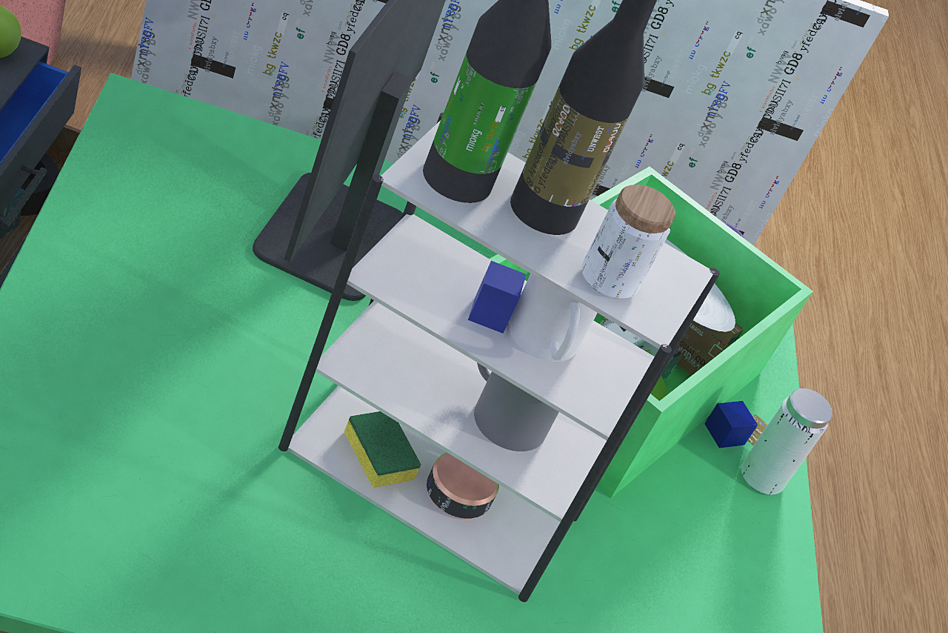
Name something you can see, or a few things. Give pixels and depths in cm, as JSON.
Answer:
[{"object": "cube", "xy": [731, 424], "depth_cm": 204.0}, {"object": "block", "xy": [497, 296], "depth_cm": 161.7}]

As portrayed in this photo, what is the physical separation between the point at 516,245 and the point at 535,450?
1.016 feet

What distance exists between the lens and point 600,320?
2.174 meters

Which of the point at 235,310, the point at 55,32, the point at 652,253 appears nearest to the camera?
the point at 652,253

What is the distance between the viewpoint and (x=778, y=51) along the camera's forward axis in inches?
94.69

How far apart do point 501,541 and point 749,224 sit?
103.2 cm

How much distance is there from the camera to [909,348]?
343.7 centimetres

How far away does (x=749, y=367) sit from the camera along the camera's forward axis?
6.898 feet

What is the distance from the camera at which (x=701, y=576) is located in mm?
1886

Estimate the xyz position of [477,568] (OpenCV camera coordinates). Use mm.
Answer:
(4, 299, 1781)

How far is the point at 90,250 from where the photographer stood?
1.956m

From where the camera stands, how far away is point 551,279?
4.956ft

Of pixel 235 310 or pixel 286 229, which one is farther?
pixel 286 229

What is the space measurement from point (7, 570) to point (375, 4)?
1184mm

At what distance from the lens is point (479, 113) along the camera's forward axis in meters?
1.480

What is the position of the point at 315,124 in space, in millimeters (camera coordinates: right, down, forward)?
(-273, -331, 2584)

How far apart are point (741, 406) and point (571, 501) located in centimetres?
46.1

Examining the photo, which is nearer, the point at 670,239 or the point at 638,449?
the point at 638,449
